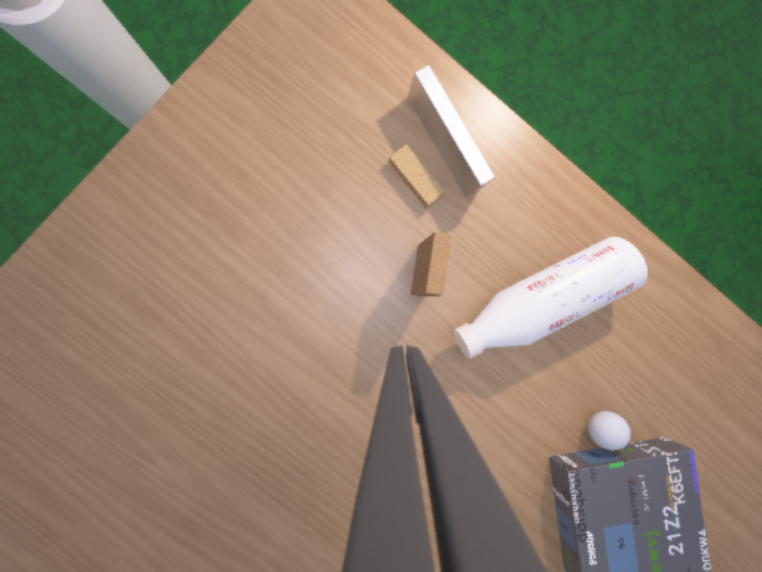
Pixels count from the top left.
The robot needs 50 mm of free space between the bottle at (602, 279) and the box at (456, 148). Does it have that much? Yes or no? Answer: Yes.
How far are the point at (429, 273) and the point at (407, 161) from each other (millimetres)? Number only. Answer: 129
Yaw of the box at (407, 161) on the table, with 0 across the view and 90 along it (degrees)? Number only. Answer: 50
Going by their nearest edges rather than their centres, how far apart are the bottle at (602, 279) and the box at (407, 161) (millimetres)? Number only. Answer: 107
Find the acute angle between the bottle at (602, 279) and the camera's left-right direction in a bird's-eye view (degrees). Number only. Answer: 26
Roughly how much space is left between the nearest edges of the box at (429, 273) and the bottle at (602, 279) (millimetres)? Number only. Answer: 38
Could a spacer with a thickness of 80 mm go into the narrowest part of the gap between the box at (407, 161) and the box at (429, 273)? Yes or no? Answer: No.
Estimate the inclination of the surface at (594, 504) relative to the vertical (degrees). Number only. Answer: 90
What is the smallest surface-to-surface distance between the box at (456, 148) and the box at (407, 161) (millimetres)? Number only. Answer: 20
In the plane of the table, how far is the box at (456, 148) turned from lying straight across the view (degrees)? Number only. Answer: 59
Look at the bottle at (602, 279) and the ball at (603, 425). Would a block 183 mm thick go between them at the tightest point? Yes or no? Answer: No.
